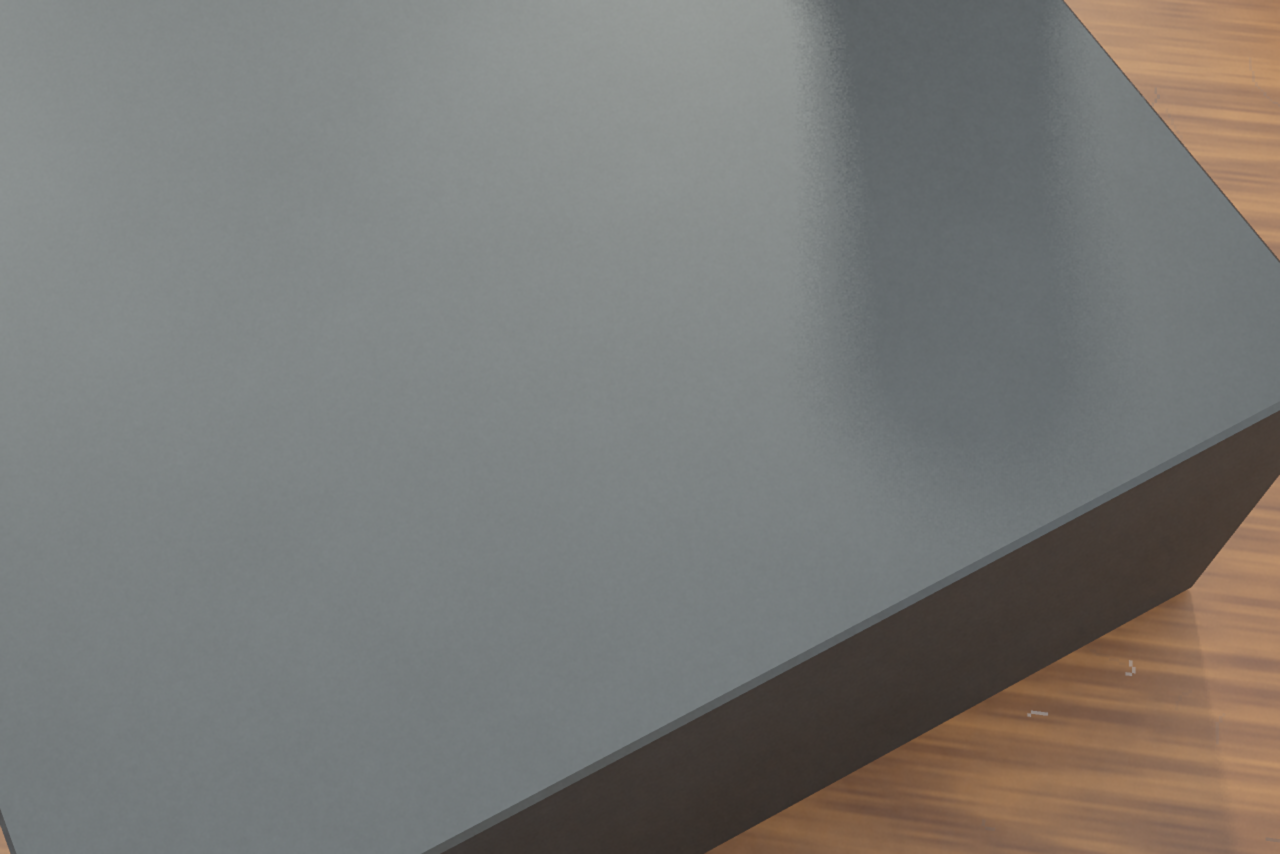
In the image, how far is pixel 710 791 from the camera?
22.6cm

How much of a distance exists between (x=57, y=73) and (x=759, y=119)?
0.098 metres

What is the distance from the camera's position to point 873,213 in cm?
21.8

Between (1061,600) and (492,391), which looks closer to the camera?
(492,391)

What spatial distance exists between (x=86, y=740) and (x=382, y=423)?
0.051 metres

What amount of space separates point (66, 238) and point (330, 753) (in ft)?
0.263

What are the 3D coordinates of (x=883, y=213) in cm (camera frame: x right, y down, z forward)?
(3.2, -2.8, 21.8)

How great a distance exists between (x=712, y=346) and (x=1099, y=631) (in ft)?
0.325

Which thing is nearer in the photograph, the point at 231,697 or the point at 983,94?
the point at 231,697

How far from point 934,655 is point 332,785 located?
8.4 cm

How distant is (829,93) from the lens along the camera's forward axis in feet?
0.745

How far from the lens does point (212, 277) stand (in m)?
0.216

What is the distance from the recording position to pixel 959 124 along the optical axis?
224 millimetres

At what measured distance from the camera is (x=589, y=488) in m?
0.202

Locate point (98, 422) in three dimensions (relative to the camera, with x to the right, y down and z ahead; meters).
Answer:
(-0.067, -0.001, 0.207)

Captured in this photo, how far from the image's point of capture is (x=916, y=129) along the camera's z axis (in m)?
0.224

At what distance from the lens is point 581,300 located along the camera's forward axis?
21.4 cm

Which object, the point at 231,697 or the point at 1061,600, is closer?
the point at 231,697

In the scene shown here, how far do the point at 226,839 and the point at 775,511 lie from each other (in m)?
0.073

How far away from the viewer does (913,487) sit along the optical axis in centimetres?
20.1

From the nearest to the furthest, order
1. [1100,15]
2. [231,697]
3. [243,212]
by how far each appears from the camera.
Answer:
[231,697], [243,212], [1100,15]

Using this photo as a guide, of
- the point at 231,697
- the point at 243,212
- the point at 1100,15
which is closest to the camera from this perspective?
the point at 231,697

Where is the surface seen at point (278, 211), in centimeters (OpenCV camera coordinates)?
(-4.8, -2.9, 22.0)
